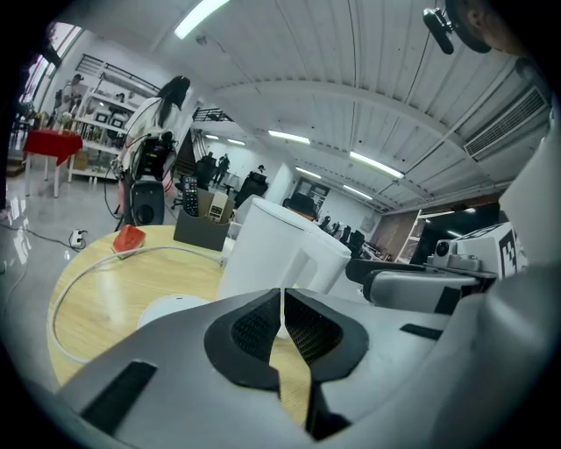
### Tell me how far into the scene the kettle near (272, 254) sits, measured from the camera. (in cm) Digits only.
18

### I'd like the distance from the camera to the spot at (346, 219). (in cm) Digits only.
452

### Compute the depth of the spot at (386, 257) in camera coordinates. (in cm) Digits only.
312

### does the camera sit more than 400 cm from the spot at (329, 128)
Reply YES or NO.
NO

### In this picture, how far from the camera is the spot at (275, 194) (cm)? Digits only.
451

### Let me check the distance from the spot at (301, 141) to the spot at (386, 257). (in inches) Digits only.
153

